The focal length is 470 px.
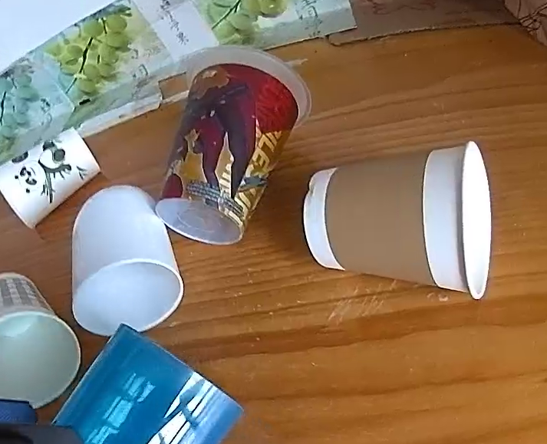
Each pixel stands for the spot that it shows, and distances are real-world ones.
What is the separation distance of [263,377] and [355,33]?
0.346 metres

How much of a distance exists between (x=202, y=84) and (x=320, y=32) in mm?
213

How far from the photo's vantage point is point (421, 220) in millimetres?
192

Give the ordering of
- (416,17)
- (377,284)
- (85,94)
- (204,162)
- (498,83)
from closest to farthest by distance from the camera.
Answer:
(377,284) < (204,162) < (498,83) < (416,17) < (85,94)

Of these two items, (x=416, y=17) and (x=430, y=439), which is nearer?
(x=430, y=439)

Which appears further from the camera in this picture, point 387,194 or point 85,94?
point 85,94

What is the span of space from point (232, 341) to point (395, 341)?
88 millimetres

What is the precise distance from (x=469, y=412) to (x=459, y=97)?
0.766ft

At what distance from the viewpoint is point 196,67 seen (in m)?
0.312

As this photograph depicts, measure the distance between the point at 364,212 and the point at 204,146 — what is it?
0.107 m

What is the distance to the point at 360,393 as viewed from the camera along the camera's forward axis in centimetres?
20.7

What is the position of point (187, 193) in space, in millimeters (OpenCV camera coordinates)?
(-47, -16, 262)

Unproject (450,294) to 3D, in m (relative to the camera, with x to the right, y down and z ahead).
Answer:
(0.090, 0.032, 0.226)

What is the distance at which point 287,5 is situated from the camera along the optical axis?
0.480 metres

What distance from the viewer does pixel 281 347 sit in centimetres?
23.8

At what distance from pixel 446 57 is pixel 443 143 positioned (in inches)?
4.64

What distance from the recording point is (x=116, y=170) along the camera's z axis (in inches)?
16.45

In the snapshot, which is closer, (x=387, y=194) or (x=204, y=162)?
(x=387, y=194)

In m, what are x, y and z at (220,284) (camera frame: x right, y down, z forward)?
(-0.032, 0.038, 0.281)

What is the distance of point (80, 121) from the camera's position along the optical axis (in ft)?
1.752

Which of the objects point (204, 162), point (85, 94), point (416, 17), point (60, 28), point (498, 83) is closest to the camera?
point (204, 162)

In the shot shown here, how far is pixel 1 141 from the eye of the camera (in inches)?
24.00

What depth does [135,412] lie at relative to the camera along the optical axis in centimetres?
15.5
